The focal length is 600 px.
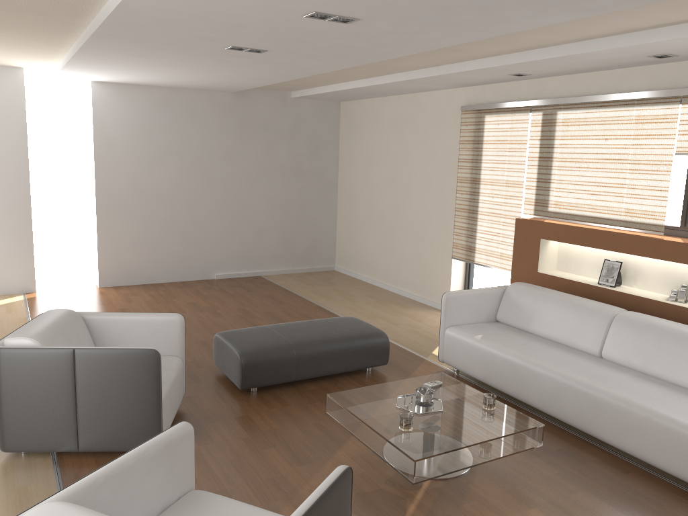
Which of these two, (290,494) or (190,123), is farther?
(190,123)

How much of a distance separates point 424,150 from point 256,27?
3716 mm

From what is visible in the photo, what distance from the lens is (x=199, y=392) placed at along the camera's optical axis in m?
4.35

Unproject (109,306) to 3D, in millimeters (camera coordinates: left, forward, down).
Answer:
(2605, 6610, 540)

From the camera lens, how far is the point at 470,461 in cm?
313

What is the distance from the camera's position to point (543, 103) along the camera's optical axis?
547 centimetres

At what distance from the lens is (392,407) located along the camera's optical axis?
3.49 m

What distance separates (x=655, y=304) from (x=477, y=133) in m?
2.58

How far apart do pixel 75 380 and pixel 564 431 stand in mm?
3034

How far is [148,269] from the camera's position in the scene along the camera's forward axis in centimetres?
776

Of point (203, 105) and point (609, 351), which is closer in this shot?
point (609, 351)

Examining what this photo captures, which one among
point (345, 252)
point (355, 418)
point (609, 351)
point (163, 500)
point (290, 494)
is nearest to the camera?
point (163, 500)

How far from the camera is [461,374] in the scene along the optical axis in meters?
4.90

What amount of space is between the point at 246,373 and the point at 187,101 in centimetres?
463

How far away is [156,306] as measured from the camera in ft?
22.0

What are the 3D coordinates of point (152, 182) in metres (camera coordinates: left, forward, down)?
(2.44, 7.60, -0.96)

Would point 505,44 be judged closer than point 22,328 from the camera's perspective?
No

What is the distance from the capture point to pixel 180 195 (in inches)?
307

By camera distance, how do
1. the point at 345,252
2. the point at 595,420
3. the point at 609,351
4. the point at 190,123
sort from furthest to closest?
the point at 345,252
the point at 190,123
the point at 609,351
the point at 595,420

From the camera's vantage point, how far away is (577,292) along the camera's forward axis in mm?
5190

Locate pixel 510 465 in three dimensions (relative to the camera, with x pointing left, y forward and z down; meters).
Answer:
(-0.97, 3.46, 1.21)

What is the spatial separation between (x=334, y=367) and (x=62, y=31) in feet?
10.7

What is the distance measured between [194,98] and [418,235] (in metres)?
3.37
